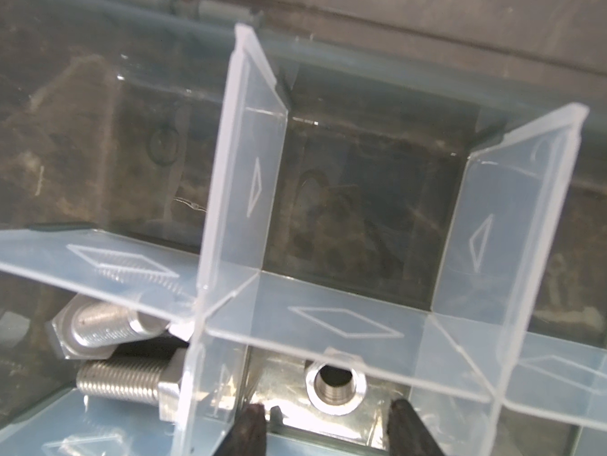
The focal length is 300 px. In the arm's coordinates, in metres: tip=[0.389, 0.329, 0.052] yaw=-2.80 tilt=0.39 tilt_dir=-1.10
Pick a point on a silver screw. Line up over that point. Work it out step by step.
Silver screw: at (125, 378)
Going straight down, the gripper lands at: (332, 369)
Offset right in the image ≈ -0.081 m
Offset up in the image ≈ 0.000 m
Image right, in the arm's axes = (cos(yaw), sin(yaw)) = (cos(-2.80), sin(-2.80)) = (-0.942, -0.335)
Image up, in the arm's axes = (-sin(yaw), cos(yaw)) = (0.335, -0.942)
Move = offset right · image right + offset up · image up = -0.081 · (-0.942, -0.335) + 0.000 · (0.335, -0.942) = (0.076, 0.027) m
Target = tip + move = (0.389, 0.329) + (0.076, 0.027) = (0.465, 0.356) m
Distance to move = √(0.076² + 0.027²) = 0.081 m
Lined up before moving (within 0.02 m)? 0.081 ≥ 0.02, so no
